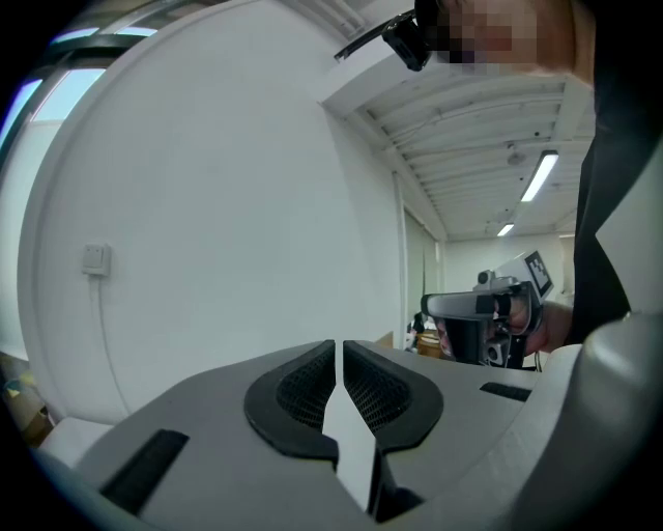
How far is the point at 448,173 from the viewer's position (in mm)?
1689

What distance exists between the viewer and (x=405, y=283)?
152.7cm

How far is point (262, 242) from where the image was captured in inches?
21.71

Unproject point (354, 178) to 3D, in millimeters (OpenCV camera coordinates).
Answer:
(144, -605, 1007)

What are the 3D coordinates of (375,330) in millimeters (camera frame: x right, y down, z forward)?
(315, 496, 1119)

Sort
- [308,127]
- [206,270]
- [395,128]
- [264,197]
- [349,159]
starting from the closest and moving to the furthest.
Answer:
[206,270] → [264,197] → [308,127] → [349,159] → [395,128]

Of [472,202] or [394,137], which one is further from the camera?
[472,202]

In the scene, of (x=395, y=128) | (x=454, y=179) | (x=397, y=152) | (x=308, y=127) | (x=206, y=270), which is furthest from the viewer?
(x=454, y=179)

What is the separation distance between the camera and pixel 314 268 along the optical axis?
730 millimetres

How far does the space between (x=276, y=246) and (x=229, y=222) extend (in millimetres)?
194

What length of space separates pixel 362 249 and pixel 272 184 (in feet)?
2.189

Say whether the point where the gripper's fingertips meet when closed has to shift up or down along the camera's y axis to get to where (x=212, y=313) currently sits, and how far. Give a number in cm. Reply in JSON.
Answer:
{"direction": "down", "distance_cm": 10.2}

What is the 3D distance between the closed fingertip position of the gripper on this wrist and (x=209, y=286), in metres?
0.503

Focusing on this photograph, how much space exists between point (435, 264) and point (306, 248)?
431.8 centimetres

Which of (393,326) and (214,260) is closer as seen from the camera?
(214,260)

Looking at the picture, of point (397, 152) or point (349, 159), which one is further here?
point (397, 152)

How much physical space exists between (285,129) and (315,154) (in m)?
0.206

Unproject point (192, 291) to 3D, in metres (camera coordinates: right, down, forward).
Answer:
(-0.431, 0.081, 0.375)

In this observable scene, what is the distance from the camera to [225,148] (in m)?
0.429

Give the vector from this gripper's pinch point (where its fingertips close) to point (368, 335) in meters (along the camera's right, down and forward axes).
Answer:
(0.234, 0.446, 0.931)

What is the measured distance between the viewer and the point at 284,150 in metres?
0.612

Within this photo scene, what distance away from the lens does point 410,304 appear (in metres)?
2.308

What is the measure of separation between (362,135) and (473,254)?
5.231m

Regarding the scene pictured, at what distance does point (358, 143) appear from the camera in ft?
3.581

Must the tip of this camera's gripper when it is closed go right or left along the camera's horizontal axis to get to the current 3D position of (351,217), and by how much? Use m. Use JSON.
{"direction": "right", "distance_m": 0.103}

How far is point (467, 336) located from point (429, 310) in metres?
0.076

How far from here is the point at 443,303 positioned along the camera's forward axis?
14.2 centimetres
